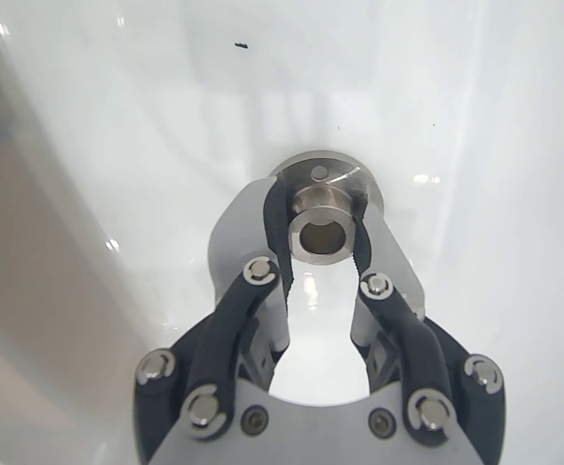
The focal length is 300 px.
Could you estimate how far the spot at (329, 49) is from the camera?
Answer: ~0.101 m
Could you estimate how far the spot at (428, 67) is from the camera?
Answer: ~0.102 m
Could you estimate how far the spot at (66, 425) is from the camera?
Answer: ~0.140 m
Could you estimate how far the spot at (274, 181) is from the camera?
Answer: ~0.120 m
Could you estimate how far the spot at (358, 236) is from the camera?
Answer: ~0.112 m
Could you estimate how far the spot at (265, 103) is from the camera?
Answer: ~0.115 m
